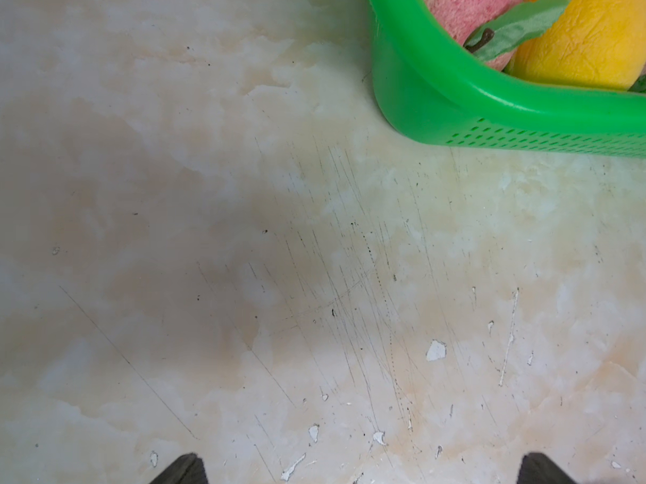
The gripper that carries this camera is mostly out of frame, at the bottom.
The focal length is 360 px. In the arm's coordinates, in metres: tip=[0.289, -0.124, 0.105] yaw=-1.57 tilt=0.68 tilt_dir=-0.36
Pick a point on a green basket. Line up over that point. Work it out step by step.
Green basket: at (461, 104)
Spot straight below the gripper: (308, 410)
Offset right in the image ≈ 0.036 m
Offset up in the image ≈ 0.107 m
Image right, in the arm's axes = (cos(yaw), sin(yaw)) = (cos(-1.57), sin(-1.57)) = (0.001, -1.000)
Image up, in the arm's axes = (-sin(yaw), cos(yaw)) = (1.000, 0.001)
Move = offset right * image right + offset up * image up = 0.036 * (0.001, -1.000) + 0.107 * (1.000, 0.001) = (0.107, -0.036) m
New position = tip + move = (0.289, -0.124) + (0.107, -0.036) = (0.396, -0.160) m
Distance to move = sqrt(0.107^2 + (-0.036)^2) = 0.113 m
Lined up to begin with (within 0.02 m)? 0.113 >= 0.02, so no
